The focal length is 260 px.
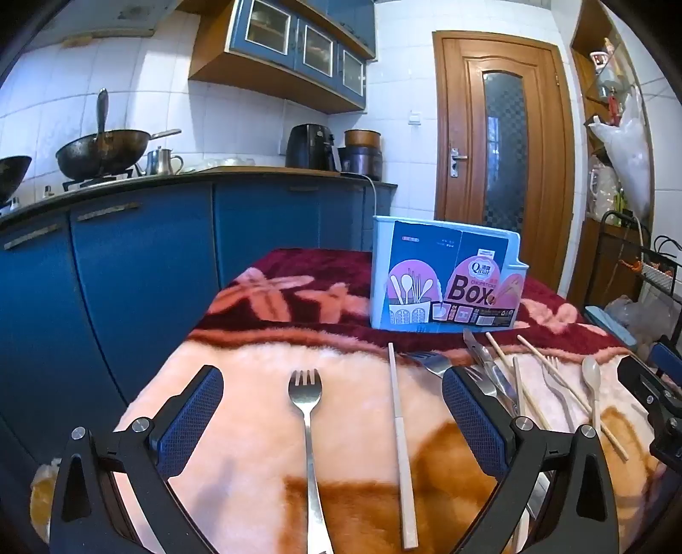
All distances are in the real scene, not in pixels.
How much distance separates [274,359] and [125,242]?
0.487 meters

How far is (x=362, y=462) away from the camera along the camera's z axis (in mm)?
128

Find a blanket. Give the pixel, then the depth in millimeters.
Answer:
[256, 426], 149 millimeters

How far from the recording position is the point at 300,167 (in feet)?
3.913

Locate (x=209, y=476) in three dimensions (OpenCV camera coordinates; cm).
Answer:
(-7.1, 10.4, 10.8)

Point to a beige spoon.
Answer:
[593,384]

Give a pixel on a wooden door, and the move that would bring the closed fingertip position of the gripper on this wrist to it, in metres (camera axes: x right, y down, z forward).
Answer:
(497, 141), offset (0.933, -0.901, 0.990)

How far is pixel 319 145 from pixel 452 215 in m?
0.868

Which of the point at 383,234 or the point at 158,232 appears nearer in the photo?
the point at 383,234

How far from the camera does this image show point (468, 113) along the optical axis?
1142mm

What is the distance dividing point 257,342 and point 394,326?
0.141m

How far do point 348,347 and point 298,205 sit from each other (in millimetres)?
757

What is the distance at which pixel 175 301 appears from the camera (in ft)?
1.911

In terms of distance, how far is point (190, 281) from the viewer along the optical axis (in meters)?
0.609

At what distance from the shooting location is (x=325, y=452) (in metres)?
0.135

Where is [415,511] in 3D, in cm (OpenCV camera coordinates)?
(4.1, 11.2, 9.5)

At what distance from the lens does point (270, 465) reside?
123 mm

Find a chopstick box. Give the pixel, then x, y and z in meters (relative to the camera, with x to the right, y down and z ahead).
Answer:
[443,277], at (0.105, -0.014, 0.240)

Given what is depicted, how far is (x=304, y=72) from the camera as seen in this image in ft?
3.046

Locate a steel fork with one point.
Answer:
(308, 426)

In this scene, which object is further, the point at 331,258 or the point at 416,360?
the point at 331,258

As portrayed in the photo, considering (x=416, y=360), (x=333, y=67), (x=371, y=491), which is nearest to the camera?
(x=371, y=491)
